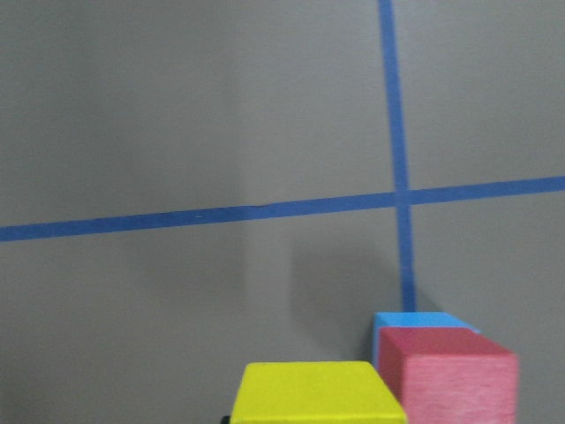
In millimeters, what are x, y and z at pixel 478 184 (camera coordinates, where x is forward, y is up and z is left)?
(278, 20, -133)

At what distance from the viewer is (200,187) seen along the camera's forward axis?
0.275m

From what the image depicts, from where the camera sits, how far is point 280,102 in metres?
0.276

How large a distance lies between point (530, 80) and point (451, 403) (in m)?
0.223

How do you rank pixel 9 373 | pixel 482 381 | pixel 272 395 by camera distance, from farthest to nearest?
pixel 9 373 → pixel 482 381 → pixel 272 395

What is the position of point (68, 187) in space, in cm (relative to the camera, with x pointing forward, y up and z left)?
(27.3, 1.7, 14.3)

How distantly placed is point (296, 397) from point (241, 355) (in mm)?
147

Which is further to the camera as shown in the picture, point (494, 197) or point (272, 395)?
point (494, 197)

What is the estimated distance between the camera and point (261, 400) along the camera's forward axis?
5.26 inches

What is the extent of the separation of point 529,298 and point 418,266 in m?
0.079

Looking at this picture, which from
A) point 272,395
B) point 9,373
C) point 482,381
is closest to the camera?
point 272,395

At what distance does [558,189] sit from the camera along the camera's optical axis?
279 millimetres

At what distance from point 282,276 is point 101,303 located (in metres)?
0.121

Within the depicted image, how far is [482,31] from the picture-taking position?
27.9cm

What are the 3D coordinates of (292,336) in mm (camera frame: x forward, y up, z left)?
(274, -82, -7)

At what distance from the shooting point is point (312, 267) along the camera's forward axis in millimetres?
275

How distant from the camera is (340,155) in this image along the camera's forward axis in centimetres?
27.6

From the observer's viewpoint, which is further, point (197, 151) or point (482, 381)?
point (197, 151)

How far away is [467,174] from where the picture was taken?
278 mm

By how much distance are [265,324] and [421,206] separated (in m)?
0.132

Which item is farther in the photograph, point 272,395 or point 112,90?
point 112,90

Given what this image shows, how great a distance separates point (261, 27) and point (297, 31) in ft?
0.079

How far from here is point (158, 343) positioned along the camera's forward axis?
272 mm
